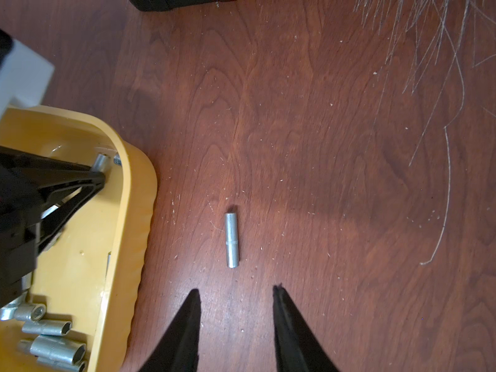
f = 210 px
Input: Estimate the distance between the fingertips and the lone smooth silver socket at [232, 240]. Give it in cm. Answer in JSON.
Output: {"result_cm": 9.5}
